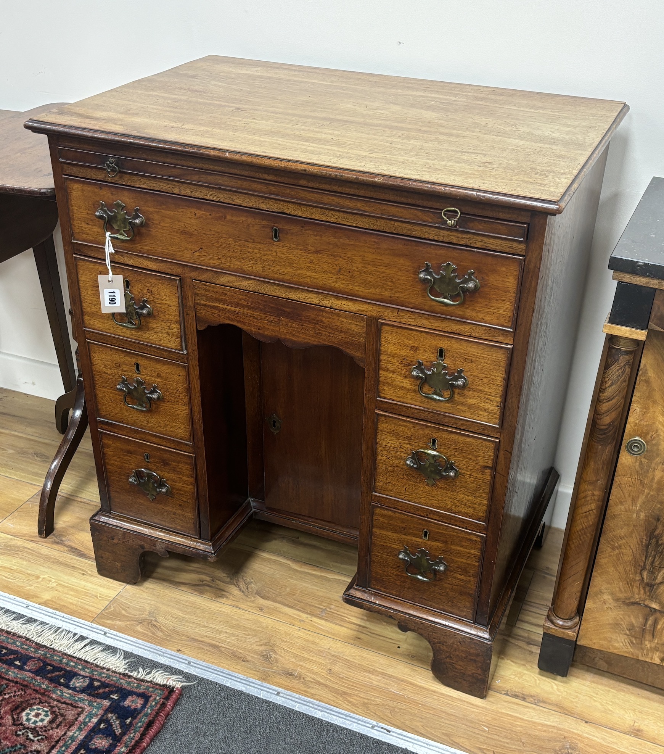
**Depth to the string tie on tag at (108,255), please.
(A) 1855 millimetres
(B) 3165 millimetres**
A

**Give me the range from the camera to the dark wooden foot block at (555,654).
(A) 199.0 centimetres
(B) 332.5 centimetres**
A

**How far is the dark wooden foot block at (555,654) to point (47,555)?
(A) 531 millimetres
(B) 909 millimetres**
B

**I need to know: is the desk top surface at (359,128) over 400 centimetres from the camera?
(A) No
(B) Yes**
A

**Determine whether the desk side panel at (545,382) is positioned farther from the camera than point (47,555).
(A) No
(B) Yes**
A

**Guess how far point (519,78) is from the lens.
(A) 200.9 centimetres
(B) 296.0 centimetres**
A

